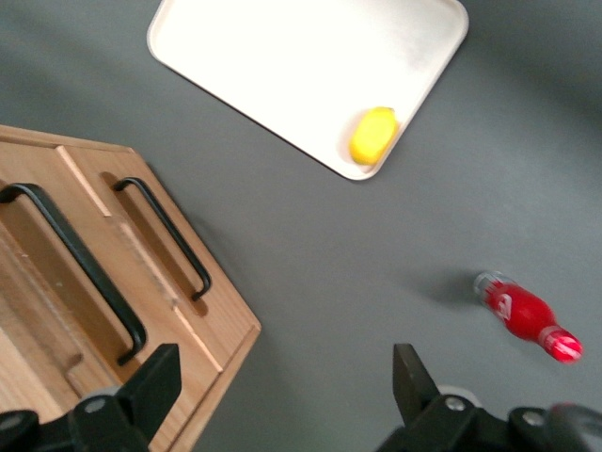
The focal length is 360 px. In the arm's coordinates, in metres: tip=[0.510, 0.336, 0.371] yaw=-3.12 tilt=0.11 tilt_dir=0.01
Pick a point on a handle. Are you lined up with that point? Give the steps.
Handle: at (53, 216)
Where the gripper would land: (328, 228)
Offset right in the image ~ -0.200 m
Offset up in the image ~ 0.049 m
Image right, in the arm's axes = (cos(yaw), sin(yaw)) = (cos(-3.12), sin(-3.12)) = (-1.000, -0.022)
Image up, in the arm's axes = (-sin(yaw), cos(yaw)) = (0.022, -1.000)
Move = offset right * image right + offset up * image up = -0.200 * (-1.000, -0.022) + 0.049 * (0.022, -1.000) = (0.201, -0.045) m
Target = tip + move = (0.510, 0.336) + (0.201, -0.045) = (0.711, 0.291) m
Distance to move = sqrt(0.201**2 + (-0.045)**2) = 0.206 m
Lined up (within 0.02 m)? 0.206 >= 0.02, so no
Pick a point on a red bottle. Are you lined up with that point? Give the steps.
Red bottle: at (525, 314)
Where the gripper would land: (328, 228)
Offset right in the image ~ 0.223 m
Offset up in the image ~ -0.081 m
Image right, in the arm's axes = (cos(yaw), sin(yaw)) = (cos(-3.12), sin(-3.12)) = (-1.000, -0.022)
Image up, in the arm's axes = (-sin(yaw), cos(yaw)) = (0.022, -1.000)
Move = offset right * image right + offset up * image up = 0.223 * (-1.000, -0.022) + (-0.081) * (0.022, -1.000) = (-0.225, 0.076) m
Target = tip + move = (0.510, 0.336) + (-0.225, 0.076) = (0.285, 0.412) m
Distance to move = sqrt((-0.225)**2 + 0.076**2) = 0.237 m
Lined up (within 0.02 m)? 0.237 >= 0.02, so no
